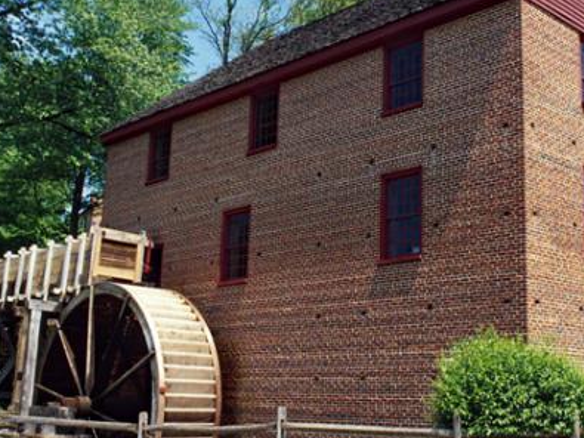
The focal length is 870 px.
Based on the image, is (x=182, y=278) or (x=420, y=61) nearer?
(x=420, y=61)

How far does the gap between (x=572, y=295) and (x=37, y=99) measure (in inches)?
822

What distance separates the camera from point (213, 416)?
17.6 m

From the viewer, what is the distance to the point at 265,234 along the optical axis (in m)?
17.9

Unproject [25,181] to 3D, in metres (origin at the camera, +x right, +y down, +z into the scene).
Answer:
(-9.44, -1.37, 32.00)

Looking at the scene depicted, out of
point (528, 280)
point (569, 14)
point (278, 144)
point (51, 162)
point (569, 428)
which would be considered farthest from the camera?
point (51, 162)

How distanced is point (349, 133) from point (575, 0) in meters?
4.87

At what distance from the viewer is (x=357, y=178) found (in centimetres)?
1613

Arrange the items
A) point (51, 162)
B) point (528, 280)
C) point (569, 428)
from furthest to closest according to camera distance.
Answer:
point (51, 162) → point (528, 280) → point (569, 428)

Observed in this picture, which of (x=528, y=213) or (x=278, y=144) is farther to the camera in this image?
(x=278, y=144)

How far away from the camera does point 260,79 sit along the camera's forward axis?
62.4 ft

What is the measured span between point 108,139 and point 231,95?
18.3ft

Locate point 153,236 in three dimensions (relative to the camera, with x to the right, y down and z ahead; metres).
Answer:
(-3.34, 0.40, 21.51)

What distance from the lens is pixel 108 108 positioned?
2991 centimetres

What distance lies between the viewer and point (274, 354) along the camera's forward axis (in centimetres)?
1701

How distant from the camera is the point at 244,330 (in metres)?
18.0

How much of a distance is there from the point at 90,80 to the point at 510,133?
63.0ft

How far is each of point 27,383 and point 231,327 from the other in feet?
16.0

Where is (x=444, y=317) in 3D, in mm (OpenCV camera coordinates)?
(2446, 1577, 13800)

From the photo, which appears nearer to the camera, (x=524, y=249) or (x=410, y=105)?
(x=524, y=249)

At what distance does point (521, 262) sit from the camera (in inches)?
510

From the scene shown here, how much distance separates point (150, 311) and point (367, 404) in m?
5.48

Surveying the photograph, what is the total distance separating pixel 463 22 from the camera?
48.9 ft
